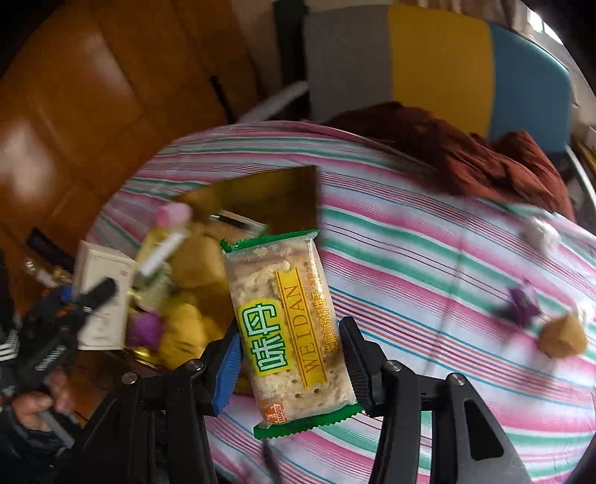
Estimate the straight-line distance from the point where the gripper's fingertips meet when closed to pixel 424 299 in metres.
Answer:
0.162

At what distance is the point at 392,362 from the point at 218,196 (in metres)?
0.372

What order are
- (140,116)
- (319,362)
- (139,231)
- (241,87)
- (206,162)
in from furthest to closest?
(241,87) → (140,116) → (206,162) → (139,231) → (319,362)

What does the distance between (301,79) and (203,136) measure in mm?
583

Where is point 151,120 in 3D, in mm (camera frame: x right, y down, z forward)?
(-627, -620, 730)

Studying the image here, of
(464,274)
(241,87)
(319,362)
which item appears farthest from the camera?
(241,87)

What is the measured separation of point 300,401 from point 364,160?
372 mm

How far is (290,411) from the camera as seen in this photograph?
0.095 meters

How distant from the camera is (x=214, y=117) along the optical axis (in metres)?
1.008

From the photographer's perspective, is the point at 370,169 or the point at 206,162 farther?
the point at 206,162

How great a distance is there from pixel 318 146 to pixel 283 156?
0.240ft

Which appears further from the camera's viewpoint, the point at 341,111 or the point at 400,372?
the point at 341,111

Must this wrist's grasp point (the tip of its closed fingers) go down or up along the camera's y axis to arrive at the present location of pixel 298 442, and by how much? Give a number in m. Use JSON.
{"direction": "down", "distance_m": 0.136}

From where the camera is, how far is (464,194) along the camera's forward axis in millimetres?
269

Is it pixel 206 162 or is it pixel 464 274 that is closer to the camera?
pixel 464 274

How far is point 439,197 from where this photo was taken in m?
0.277

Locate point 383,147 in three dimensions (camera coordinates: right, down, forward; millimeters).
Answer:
(163, -203, 355)

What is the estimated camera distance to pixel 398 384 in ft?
0.212

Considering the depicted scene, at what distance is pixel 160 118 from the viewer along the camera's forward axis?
2.507 ft

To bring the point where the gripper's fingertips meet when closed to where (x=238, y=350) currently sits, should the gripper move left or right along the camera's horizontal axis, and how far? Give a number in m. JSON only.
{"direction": "left", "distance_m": 0.027}

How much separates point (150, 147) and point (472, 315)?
3.835 ft

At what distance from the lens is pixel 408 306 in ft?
0.703

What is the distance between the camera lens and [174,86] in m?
0.735

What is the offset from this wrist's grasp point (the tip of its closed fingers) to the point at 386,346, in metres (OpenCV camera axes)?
(0.091, 0.048, 0.070)

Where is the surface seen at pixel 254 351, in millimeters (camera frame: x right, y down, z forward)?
(-19, 45, 104)

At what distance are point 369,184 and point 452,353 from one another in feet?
0.845

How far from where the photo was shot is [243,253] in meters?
0.118
